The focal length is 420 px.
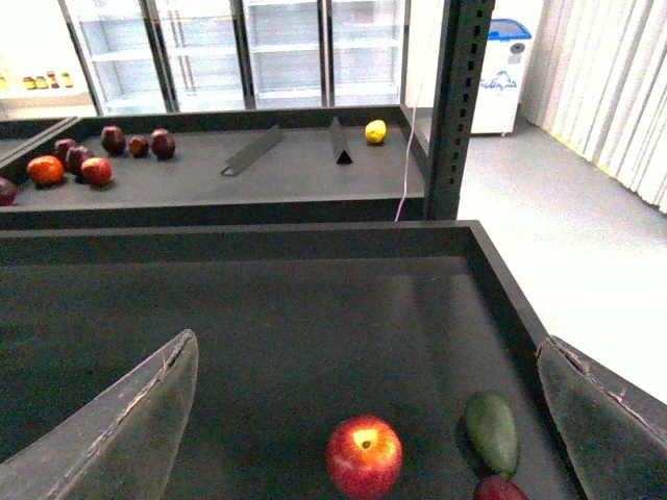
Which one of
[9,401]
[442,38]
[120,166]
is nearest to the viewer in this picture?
[9,401]

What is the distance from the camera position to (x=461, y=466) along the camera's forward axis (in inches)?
18.28

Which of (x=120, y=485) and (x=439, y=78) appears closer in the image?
(x=120, y=485)

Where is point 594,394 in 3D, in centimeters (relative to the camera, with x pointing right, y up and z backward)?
(5.1, -2.7, -8.1)

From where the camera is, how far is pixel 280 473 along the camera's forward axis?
46.2 cm

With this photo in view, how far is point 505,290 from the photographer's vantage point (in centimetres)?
64.3

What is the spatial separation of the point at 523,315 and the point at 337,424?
0.308 metres

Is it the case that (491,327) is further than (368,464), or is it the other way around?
(491,327)

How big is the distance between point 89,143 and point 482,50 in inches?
52.70

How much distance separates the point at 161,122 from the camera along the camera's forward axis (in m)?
1.481

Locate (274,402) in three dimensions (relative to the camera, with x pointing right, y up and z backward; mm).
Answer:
(-78, -196, -549)

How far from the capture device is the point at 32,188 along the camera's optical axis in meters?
1.144

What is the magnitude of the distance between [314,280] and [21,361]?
1.549 ft

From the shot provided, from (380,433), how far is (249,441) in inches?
6.57

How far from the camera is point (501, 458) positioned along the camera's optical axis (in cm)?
44.7

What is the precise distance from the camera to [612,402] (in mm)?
76

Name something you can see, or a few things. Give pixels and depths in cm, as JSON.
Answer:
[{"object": "dark tray", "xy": [262, 314], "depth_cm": 69.7}]

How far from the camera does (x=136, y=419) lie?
73 mm
